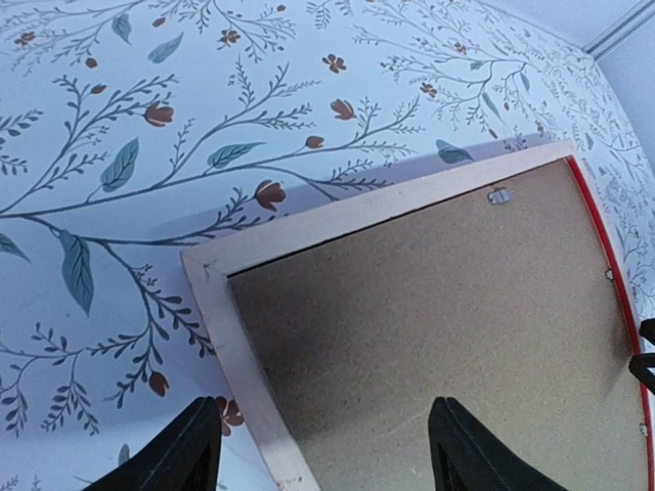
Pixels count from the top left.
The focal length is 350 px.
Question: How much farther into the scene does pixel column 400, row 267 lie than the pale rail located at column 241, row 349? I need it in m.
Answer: 0.035 m.

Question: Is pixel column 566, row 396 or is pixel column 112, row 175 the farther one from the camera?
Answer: My answer is pixel column 566, row 396.

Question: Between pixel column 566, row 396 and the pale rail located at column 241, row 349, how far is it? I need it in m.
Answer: About 0.211 m apart.

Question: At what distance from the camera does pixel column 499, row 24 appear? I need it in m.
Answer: I'd say 0.329 m.

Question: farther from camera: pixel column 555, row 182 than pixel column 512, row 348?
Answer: yes

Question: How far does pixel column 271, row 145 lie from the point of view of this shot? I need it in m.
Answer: The depth is 0.177 m.

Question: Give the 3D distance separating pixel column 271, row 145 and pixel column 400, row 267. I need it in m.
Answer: 0.090 m or so.

